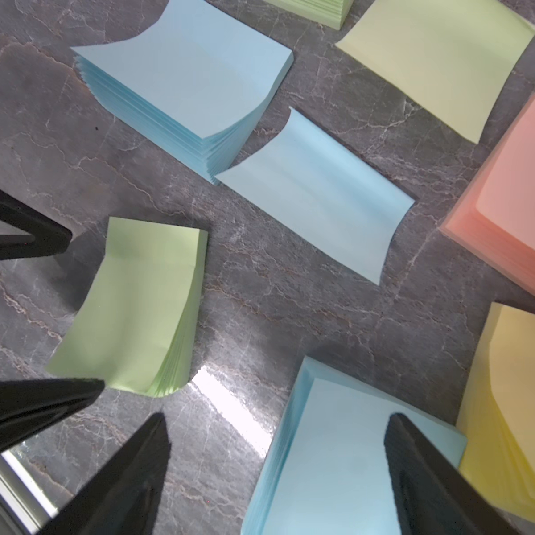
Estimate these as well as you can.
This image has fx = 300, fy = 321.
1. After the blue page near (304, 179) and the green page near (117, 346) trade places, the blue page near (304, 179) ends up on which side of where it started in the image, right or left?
Left
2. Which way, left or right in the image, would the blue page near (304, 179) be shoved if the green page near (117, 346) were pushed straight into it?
Right
